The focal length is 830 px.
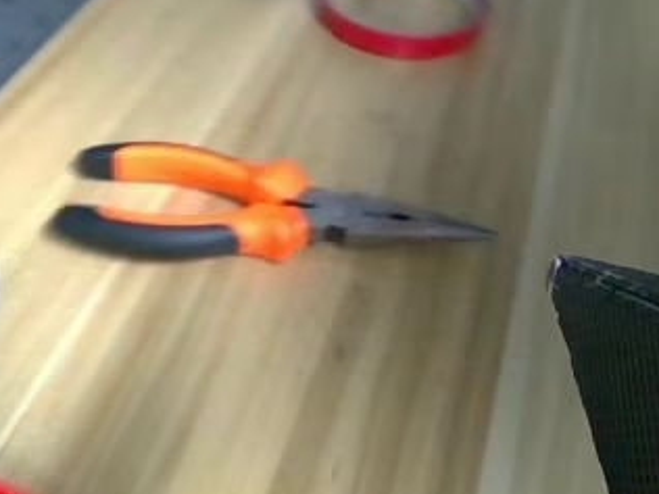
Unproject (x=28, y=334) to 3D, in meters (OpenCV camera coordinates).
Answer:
(-0.101, 0.030, 0.265)

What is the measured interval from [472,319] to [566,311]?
18.5cm

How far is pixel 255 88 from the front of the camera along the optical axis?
1.210ft

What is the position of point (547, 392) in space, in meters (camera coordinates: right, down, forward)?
(0.067, 0.046, 0.275)

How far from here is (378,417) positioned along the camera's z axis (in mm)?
261

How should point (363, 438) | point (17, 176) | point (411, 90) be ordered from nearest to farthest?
point (363, 438) → point (17, 176) → point (411, 90)

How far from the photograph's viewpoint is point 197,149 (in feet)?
1.065

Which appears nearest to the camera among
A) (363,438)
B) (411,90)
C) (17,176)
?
(363,438)

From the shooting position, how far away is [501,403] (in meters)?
0.270

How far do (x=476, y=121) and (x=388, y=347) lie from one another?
0.430 feet

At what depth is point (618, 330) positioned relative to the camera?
0.095m

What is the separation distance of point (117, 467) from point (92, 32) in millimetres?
225

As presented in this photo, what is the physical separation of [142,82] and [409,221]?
138mm

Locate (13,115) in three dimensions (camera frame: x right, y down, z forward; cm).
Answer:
(-13.3, -5.6, 33.1)

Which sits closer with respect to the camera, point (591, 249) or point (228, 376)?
point (228, 376)

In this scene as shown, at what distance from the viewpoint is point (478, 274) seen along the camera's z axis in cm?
30.6

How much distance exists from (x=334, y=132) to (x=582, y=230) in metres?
0.105

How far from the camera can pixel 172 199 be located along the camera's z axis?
0.320 m

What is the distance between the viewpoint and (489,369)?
0.278 meters

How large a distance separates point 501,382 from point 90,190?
0.166 meters

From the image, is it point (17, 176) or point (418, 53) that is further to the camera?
point (418, 53)

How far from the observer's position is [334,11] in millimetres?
401

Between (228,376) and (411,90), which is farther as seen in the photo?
(411,90)
